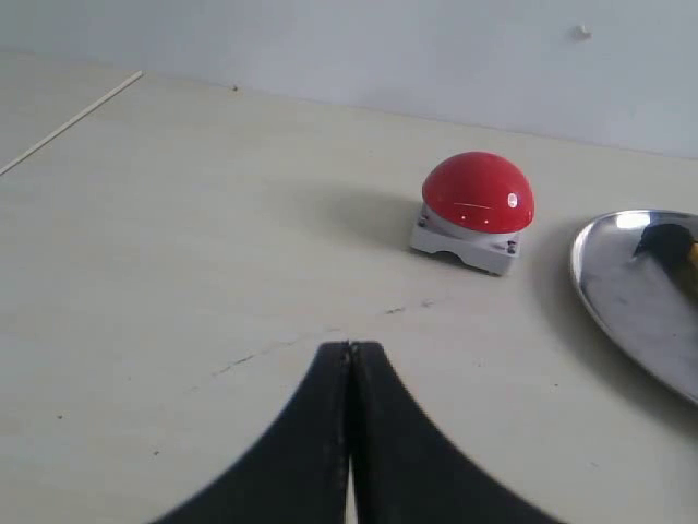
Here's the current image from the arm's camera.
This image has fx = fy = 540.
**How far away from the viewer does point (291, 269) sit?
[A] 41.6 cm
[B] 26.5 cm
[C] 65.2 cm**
A

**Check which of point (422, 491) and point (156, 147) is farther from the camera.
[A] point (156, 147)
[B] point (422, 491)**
A

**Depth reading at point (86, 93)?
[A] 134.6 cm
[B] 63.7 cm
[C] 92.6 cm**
B

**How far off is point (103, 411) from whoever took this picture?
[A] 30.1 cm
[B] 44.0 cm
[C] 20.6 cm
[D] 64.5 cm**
A

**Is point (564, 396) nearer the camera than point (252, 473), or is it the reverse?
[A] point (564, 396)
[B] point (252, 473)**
B

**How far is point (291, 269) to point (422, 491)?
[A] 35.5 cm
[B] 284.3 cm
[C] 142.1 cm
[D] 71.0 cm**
A

